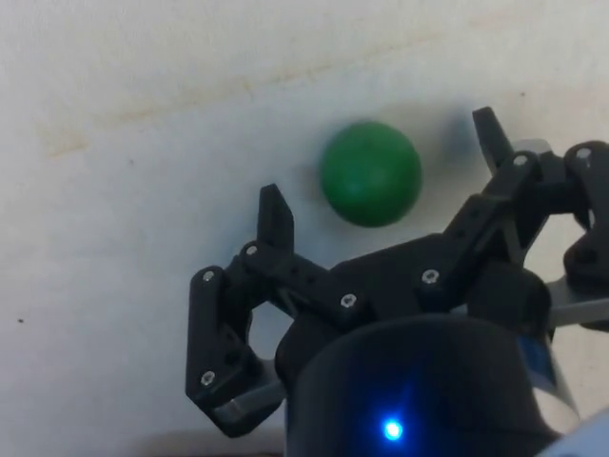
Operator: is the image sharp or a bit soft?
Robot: It's a bit soft overall, with fine detail on the surface slightly blurred.
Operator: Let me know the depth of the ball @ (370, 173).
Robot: 0.217 m
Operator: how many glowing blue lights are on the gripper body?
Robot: There is one glowing blue light.
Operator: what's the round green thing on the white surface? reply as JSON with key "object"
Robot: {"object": "ball"}
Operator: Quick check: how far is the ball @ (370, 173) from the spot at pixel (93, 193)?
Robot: 0.131 m
